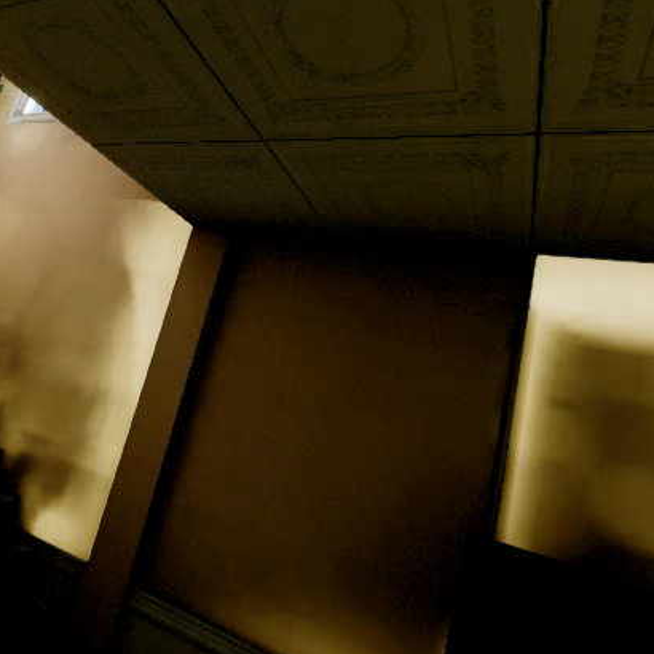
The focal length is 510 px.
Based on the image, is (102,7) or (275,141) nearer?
(102,7)

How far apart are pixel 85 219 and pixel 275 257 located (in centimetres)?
169

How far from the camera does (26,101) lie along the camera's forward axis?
4.39m

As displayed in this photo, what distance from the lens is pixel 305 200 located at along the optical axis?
2490 millimetres

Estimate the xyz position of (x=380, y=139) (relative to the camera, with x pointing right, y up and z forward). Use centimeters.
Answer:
(19, 69, 186)

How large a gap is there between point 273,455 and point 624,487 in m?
1.55

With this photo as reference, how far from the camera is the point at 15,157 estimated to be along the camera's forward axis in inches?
164

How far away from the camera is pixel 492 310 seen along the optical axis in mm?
2549

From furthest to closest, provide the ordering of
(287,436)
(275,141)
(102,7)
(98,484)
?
(98,484) > (287,436) > (275,141) > (102,7)

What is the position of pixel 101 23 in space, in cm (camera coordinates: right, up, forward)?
(-72, 97, 152)

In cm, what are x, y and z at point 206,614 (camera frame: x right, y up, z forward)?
(-62, -144, 259)

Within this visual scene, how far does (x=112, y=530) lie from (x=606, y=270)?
287 cm

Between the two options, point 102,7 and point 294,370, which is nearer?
point 102,7

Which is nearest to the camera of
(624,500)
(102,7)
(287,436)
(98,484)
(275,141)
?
(102,7)

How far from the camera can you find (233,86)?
172 cm

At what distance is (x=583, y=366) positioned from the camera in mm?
2367

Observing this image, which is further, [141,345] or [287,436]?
[141,345]

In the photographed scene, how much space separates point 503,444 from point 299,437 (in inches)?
38.3

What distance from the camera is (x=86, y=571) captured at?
2.81 metres

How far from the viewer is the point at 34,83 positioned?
194 centimetres

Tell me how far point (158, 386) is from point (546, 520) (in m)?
2.09

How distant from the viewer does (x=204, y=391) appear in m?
2.93

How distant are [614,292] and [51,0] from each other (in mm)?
2473
